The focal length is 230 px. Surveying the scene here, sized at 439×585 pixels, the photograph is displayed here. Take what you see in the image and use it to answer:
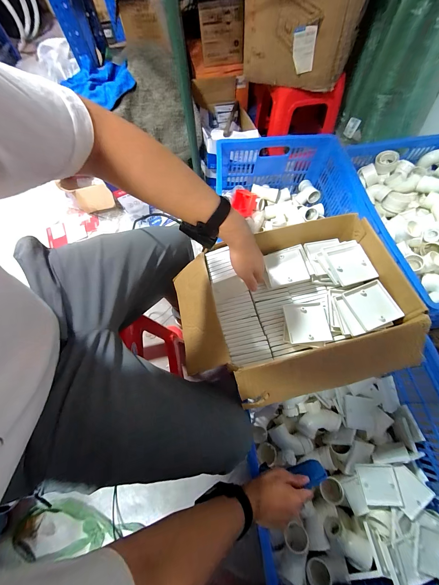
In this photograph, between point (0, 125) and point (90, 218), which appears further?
point (90, 218)

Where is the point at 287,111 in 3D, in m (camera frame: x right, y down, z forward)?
(0.295, -0.791, 1.011)

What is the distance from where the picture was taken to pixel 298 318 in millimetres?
490

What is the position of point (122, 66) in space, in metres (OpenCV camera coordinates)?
(-0.386, -0.906, 0.927)

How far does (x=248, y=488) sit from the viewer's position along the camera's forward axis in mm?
421

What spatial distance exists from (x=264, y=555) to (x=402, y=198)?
1183 mm

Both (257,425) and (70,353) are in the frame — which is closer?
(70,353)

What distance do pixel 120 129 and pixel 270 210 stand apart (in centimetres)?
86.3

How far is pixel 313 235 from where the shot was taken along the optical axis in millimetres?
528

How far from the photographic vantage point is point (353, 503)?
0.590 meters

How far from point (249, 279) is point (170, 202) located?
0.204 meters

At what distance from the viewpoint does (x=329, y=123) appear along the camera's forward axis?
1.054 m

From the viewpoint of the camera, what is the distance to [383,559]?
1.661ft

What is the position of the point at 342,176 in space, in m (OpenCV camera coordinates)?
(0.480, -0.453, 0.908)

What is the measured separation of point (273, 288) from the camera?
523mm

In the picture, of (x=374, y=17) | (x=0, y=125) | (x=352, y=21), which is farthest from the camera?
(x=374, y=17)

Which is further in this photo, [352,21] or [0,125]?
[352,21]

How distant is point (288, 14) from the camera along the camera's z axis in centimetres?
73.0

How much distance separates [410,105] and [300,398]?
114.6 centimetres

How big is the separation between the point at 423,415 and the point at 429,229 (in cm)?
53.7

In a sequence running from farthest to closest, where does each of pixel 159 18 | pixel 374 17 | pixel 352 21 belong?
pixel 159 18 > pixel 374 17 > pixel 352 21

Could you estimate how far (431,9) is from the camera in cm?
71.9

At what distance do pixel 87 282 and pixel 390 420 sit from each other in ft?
2.747
